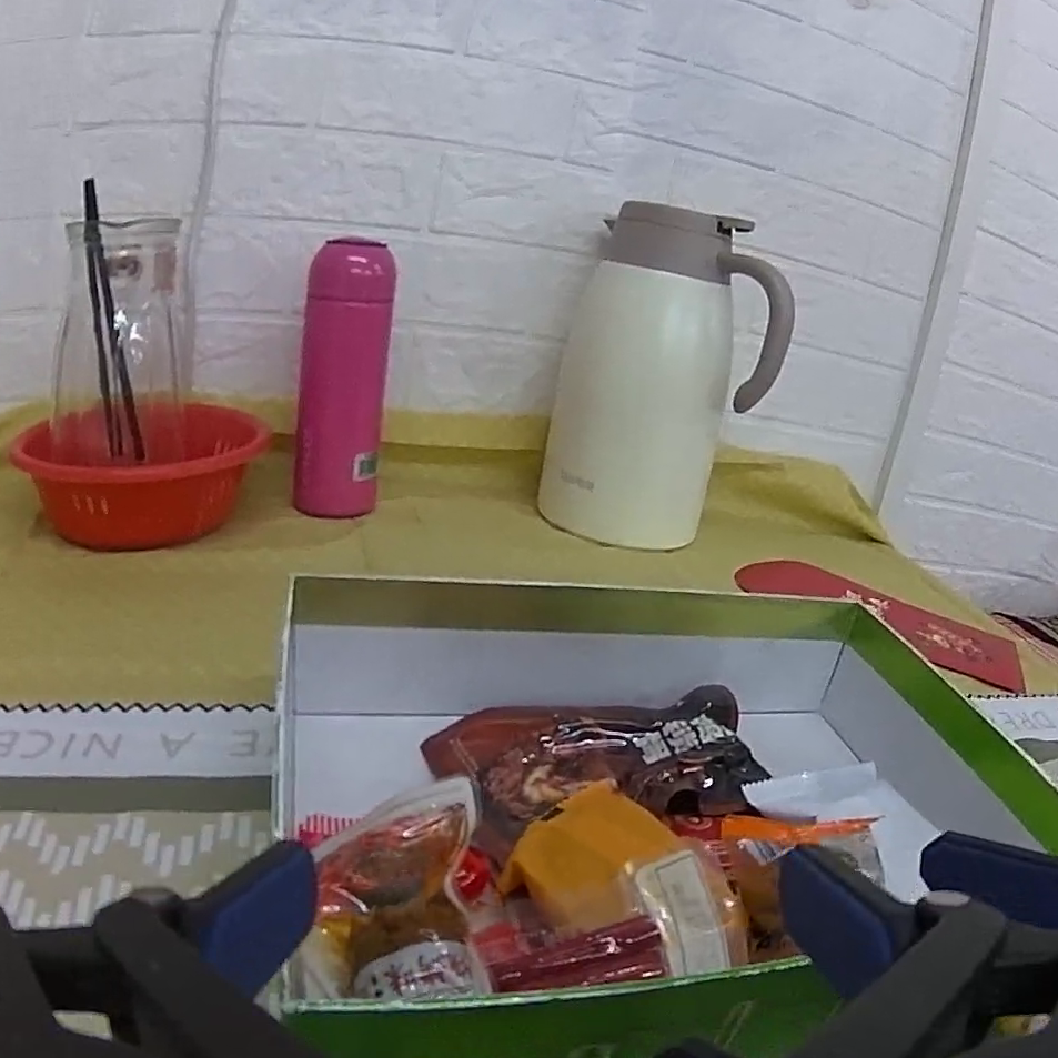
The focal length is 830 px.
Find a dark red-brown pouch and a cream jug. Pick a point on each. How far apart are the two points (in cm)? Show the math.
Dark red-brown pouch: pixel (590, 745), depth: about 34.5 cm
Cream jug: pixel (648, 382), depth: about 57.2 cm
Gap in the image plane: about 23.8 cm
Depth gap = 57.2 - 34.5 = 22.7 cm
Straight-line distance = sqrt(gap in the image plane^2 + depth gap^2) = sqrt(23.8^2 + 22.7^2) = 32.9 cm
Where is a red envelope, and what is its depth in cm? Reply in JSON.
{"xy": [957, 644], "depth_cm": 56.5}
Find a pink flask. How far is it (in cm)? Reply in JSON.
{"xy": [344, 382], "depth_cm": 53.9}
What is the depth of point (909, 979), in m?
0.078
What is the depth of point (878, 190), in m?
0.648
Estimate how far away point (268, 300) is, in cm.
57.0
